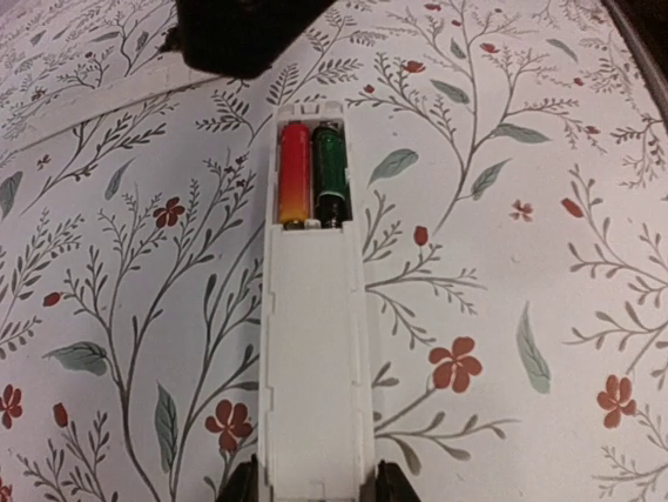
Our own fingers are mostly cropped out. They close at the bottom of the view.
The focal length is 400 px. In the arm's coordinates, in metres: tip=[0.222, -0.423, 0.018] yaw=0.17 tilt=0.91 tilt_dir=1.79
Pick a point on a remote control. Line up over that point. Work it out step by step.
Remote control: pixel (311, 388)
Going straight down, the gripper lands at: (317, 480)
Offset right in the image ≈ -0.001 m
Offset up in the image ≈ 0.024 m
Image right, in the arm's axes = (cos(yaw), sin(yaw)) = (cos(0.17), sin(0.17)) = (0.986, 0.169)
Image up, in the arm's axes = (-sin(yaw), cos(yaw)) = (-0.169, 0.986)
Move = offset right × image right + offset up × image up = -0.001 × (0.986, 0.169) + 0.024 × (-0.169, 0.986) = (-0.005, 0.023) m
Goal = tip + move = (0.222, -0.423) + (-0.005, 0.023) = (0.217, -0.400) m
Length of the move = √((-0.005)² + 0.023²) = 0.024 m
Lined up before moving (within 0.02 m)? 0.024 ≥ 0.02, so no
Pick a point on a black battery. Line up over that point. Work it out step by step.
Black battery: pixel (331, 173)
Going straight down, the gripper lands at: (317, 480)
Offset right in the image ≈ 0.005 m
Offset up in the image ≈ 0.093 m
Image right, in the arm's axes = (cos(yaw), sin(yaw)) = (cos(0.17), sin(0.17)) = (0.986, 0.169)
Image up, in the arm's axes = (-sin(yaw), cos(yaw)) = (-0.169, 0.986)
Move = offset right × image right + offset up × image up = 0.005 × (0.986, 0.169) + 0.093 × (-0.169, 0.986) = (-0.011, 0.093) m
Goal = tip + move = (0.222, -0.423) + (-0.011, 0.093) = (0.211, -0.330) m
Length of the move = √((-0.011)² + 0.093²) = 0.094 m
Lined up before moving (within 0.02 m)? 0.094 ≥ 0.02, so no
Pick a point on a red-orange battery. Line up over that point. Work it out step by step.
Red-orange battery: pixel (294, 173)
Going straight down, the gripper lands at: (317, 480)
Offset right in the image ≈ -0.007 m
Offset up in the image ≈ 0.094 m
Image right, in the arm's axes = (cos(yaw), sin(yaw)) = (cos(0.17), sin(0.17)) = (0.986, 0.169)
Image up, in the arm's axes = (-sin(yaw), cos(yaw)) = (-0.169, 0.986)
Move = offset right × image right + offset up × image up = -0.007 × (0.986, 0.169) + 0.094 × (-0.169, 0.986) = (-0.023, 0.092) m
Goal = tip + move = (0.222, -0.423) + (-0.023, 0.092) = (0.199, -0.331) m
Length of the move = √((-0.023)² + 0.092²) = 0.095 m
Lined up before moving (within 0.02 m)? 0.095 ≥ 0.02, so no
